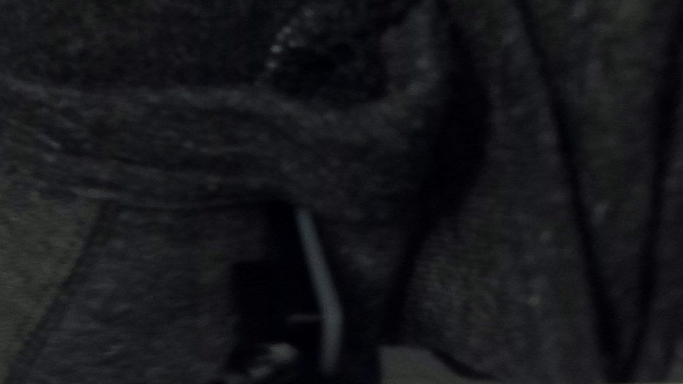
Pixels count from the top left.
How much distance separates the camera from point column 38, row 77?
Options: 137 millimeters | 229 millimeters
137 millimeters
Find the depth of point column 148, row 296.
Options: 288 millimeters | 148 millimeters
148 millimeters
How far would I have to move to get from point column 352, row 202 to point column 490, row 151 in a straight line?
Options: 12 millimeters | 24 millimeters
24 millimeters
Are the camera and point column 32, row 370 less than 400 millimeters apart?
Options: No | Yes
Yes
Give the depth of point column 233, row 190 relative to the camera.
Options: 141 millimeters | 257 millimeters
141 millimeters
Is point column 258, row 355 out past 60 millimeters from the camera?
Options: Yes | No
Yes
Tell me the distance from the camera to point column 352, row 202.
Options: 31 millimeters | 51 millimeters | 135 millimeters | 83 millimeters
135 millimeters
At what distance from the camera does point column 490, row 151 appear?
Options: 134 millimeters | 265 millimeters | 525 millimeters | 68 millimeters
134 millimeters
